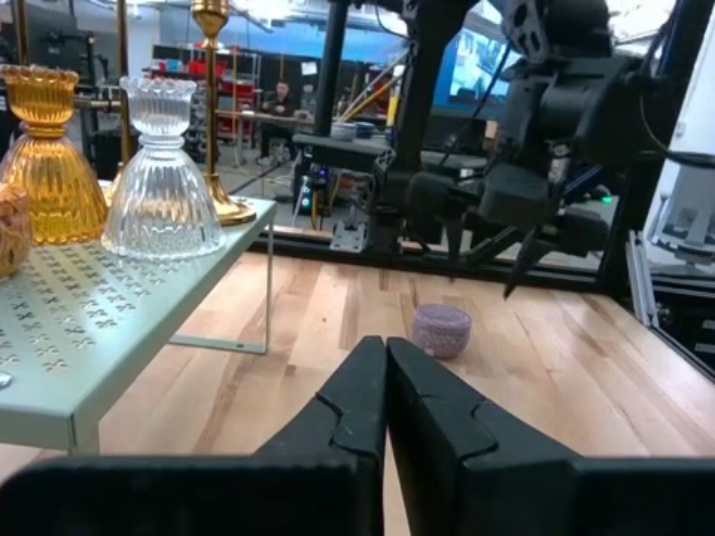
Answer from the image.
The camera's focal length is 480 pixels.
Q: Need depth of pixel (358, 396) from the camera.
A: 0.075 m.
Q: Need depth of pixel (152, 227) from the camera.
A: 0.292 m.
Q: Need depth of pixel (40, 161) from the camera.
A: 0.296 m.
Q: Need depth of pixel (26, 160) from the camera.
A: 0.294 m.
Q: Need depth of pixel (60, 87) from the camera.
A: 0.297 m.
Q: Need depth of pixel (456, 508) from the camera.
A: 0.061 m.
